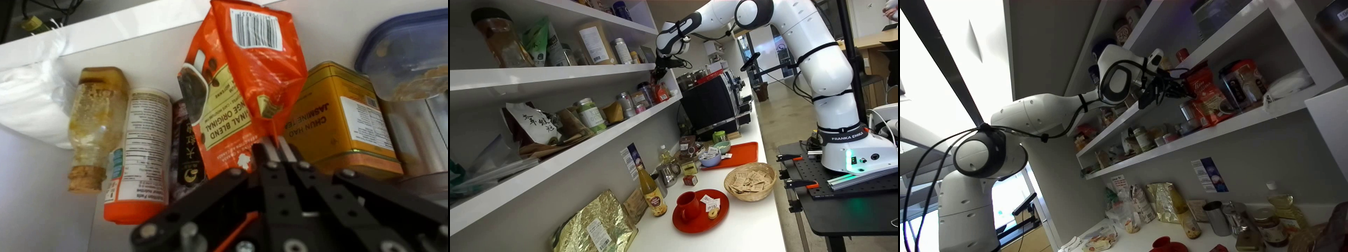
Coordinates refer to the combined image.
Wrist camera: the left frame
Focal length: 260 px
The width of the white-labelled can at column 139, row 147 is 2.2 inches.
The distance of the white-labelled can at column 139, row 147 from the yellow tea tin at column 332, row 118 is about 7.5 inches.
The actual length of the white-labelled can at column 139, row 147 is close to 5.6 inches.
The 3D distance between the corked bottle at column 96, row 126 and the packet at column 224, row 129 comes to 4.9 inches.
